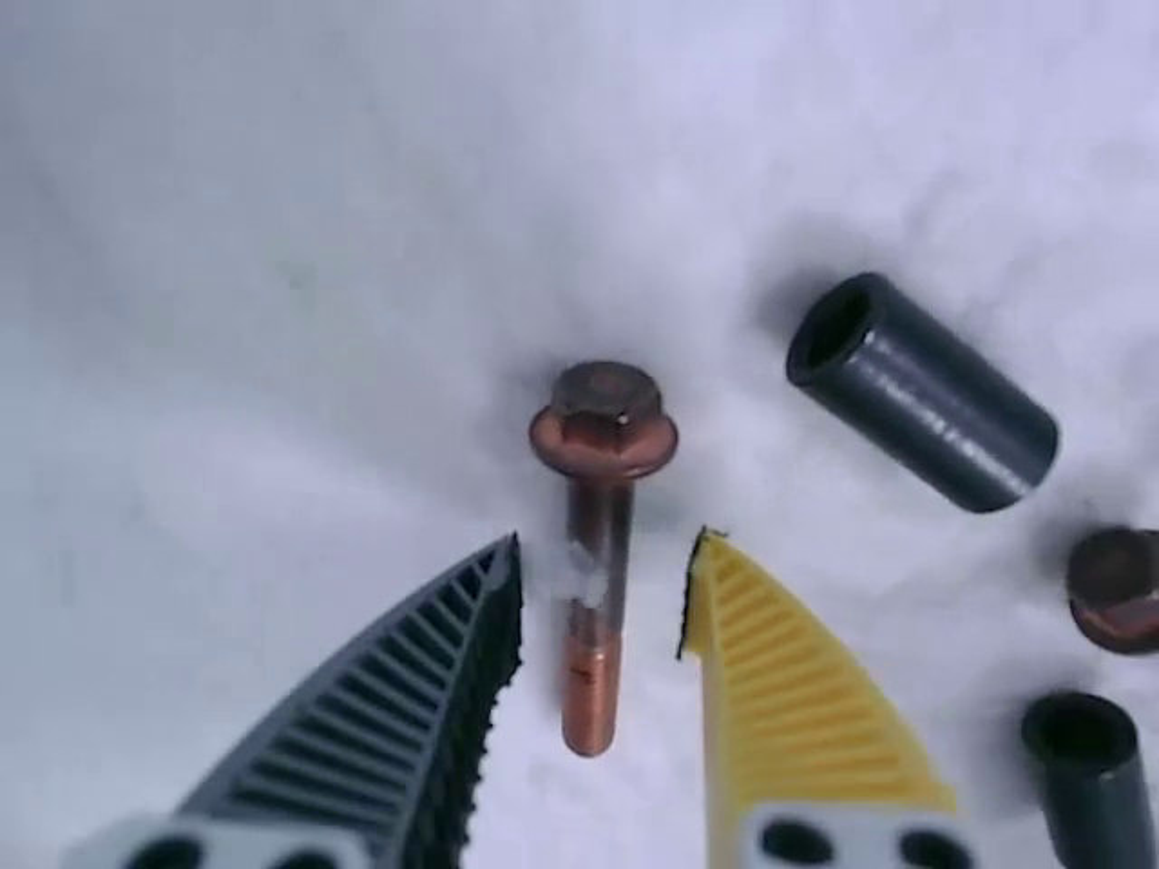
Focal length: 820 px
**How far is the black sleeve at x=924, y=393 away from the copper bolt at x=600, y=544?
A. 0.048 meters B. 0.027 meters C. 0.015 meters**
A

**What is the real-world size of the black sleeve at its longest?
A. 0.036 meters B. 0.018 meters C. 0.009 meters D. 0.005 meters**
A

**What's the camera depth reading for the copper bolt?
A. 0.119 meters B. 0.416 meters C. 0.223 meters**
A

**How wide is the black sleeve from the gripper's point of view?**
0.016 meters

